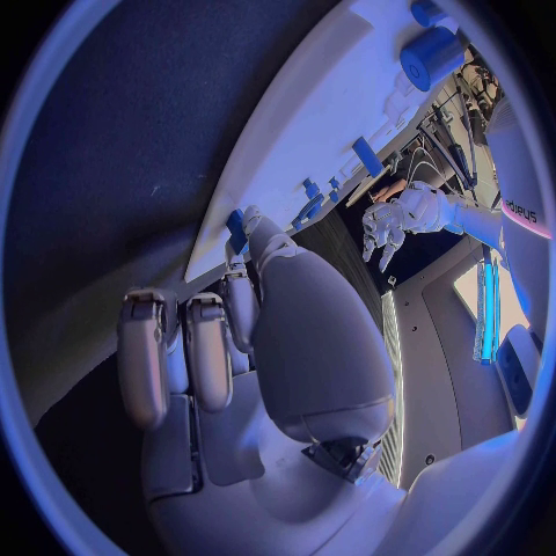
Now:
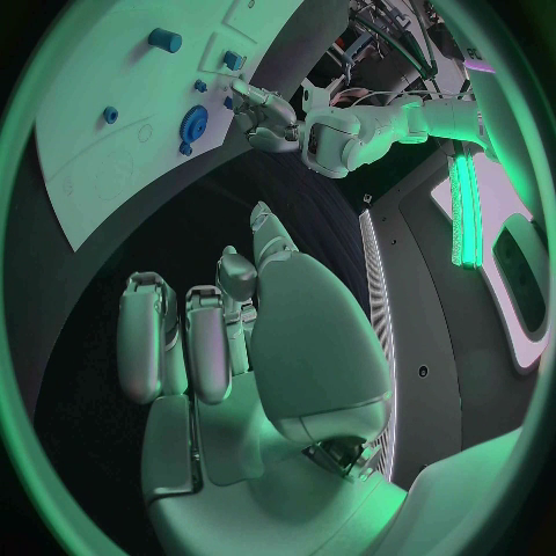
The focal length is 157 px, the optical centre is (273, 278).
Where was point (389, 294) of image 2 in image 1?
[405, 381]
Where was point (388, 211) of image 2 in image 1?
[411, 296]
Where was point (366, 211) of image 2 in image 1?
[389, 292]
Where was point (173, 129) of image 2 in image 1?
[300, 206]
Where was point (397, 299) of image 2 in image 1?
[412, 386]
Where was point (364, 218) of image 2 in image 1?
[386, 299]
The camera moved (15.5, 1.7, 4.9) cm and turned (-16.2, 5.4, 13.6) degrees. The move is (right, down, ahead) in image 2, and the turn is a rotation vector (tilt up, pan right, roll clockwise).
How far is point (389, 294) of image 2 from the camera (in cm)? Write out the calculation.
Same point in image 1: (405, 381)
Lens distortion: too large to triangulate
Depth ≈ 147.7 cm
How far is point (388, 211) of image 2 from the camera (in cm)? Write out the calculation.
Same point in image 1: (411, 296)
Lens distortion: too large to triangulate
Depth ≈ 221.5 cm
